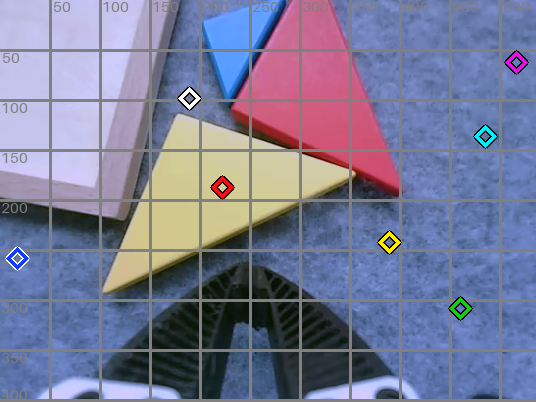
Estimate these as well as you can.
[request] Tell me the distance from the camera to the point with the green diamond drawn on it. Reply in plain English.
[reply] It's roughly 13.5 cm from the lens.
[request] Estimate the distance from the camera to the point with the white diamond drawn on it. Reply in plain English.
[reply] The depth is 14.6 cm.
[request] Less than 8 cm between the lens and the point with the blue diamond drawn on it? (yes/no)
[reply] no
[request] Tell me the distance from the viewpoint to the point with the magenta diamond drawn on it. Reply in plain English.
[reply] Looks like 14.9 cm.
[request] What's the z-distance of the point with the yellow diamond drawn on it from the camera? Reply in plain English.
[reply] Estimated at 13.8 cm.
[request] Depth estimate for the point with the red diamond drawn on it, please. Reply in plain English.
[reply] The depth is 13.1 cm.
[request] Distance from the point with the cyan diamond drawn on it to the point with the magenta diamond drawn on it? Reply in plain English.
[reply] approx 3.4 cm
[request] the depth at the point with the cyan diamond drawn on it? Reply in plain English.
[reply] Roughly 14.5 cm.
